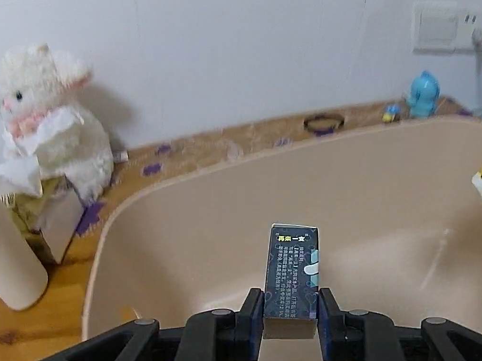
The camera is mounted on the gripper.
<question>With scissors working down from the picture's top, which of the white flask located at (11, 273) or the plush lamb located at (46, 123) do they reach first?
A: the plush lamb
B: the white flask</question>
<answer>A: the plush lamb</answer>
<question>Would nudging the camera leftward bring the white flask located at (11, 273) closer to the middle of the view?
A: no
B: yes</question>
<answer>B: yes</answer>
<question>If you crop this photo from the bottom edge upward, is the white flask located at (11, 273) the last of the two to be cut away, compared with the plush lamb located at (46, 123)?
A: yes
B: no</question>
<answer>B: no</answer>
